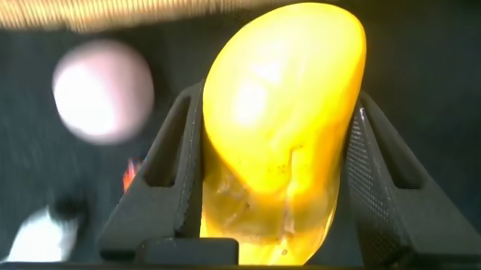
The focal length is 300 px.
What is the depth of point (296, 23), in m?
0.094
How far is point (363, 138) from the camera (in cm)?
9.3
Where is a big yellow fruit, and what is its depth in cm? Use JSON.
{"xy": [281, 91], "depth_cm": 8.8}
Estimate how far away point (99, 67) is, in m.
0.200
